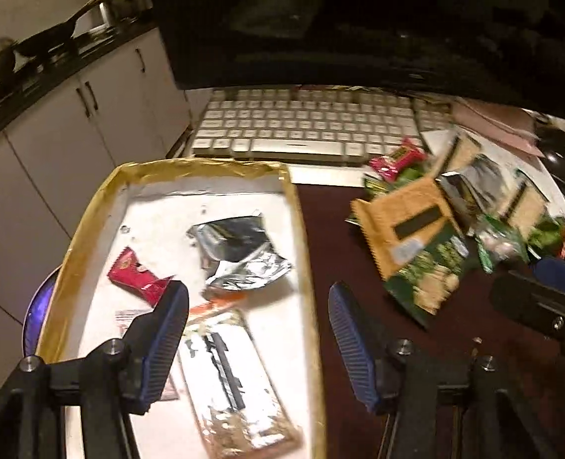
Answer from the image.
The distance separating the matt cardboard tray at [83, 238] and pixel [182, 363] is roughly 5.5 inches.
Relative to pixel [501, 325], pixel [429, 104] is further back by 6.4 inches.
From the camera's viewpoint, the closer of pixel [292, 101] and the matt cardboard tray at [83, 238] is the matt cardboard tray at [83, 238].
Measured from the camera, the farther of pixel [154, 435] and pixel [174, 102] is pixel [174, 102].
Pixel [15, 198] and pixel [182, 363] differ in depth, and the closer of them is pixel [182, 363].
